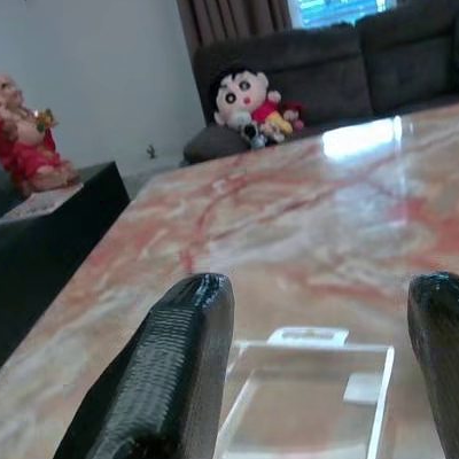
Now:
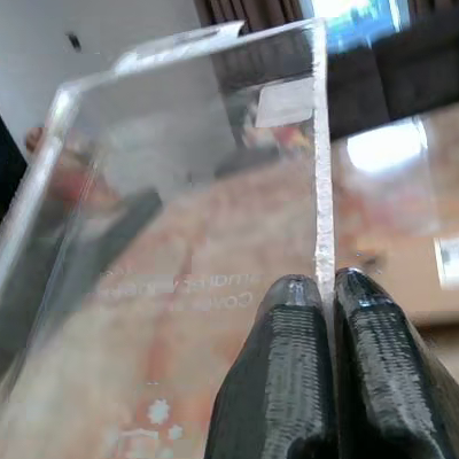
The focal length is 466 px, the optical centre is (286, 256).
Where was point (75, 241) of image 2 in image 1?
out of view
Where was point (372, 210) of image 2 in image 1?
[444, 220]
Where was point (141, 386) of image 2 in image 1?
out of view
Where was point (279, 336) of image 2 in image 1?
on the gripper
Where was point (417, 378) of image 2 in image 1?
on the gripper
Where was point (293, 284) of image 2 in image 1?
moved
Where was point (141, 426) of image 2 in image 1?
out of view
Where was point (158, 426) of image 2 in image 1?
out of view
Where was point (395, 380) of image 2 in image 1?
on the gripper
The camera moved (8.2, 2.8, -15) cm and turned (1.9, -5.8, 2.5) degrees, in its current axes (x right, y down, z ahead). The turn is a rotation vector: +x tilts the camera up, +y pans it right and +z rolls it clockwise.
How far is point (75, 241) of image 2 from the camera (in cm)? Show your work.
In image 1: out of view, so can't triangulate
Estimated depth ≈ 15.0 cm
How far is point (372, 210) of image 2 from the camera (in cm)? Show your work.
In image 1: (444, 220)
Lens distortion: small
Without the rotation = (444, 220) rotated by (-1.9, 5.8, -2.5) degrees = (497, 226)
Disparity in x = 497 - 372 = 125 px
Pixels from centre = 497 - 286 = 211 px
Depth = (focal length * move right - pixels from centre * move ahead) / disparity = (466 * 8.2 - 211 * (-15)) / 125 = (3821.2 - (-3165)) / 125 = 6986.2 / 125 = 55.9 cm
